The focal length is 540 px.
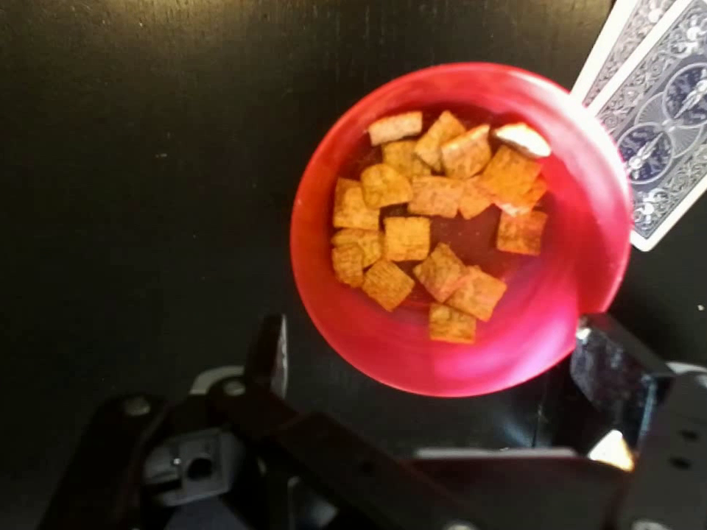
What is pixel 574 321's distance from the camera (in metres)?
0.206

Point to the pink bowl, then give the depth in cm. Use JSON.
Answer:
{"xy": [465, 372], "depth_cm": 21.9}

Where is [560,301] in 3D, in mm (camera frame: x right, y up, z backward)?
(81, -14, -216)

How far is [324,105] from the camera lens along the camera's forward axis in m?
0.222

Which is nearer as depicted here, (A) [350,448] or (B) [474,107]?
(A) [350,448]

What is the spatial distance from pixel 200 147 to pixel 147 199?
0.034m

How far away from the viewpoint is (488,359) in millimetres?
221

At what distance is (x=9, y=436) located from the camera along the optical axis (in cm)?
26.8

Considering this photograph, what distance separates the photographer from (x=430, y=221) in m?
0.232

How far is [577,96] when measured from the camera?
0.724 feet

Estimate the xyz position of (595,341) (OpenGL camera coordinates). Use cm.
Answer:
(6.7, -2.1, -15.2)

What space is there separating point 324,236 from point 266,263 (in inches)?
1.37

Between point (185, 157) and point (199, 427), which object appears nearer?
point (199, 427)

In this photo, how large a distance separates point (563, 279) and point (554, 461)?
13.5 cm

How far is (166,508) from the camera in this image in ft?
0.347

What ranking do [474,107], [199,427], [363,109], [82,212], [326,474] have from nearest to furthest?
[326,474] → [199,427] → [363,109] → [474,107] → [82,212]

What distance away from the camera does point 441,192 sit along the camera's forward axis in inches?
8.64

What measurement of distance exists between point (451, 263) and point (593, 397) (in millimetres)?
86
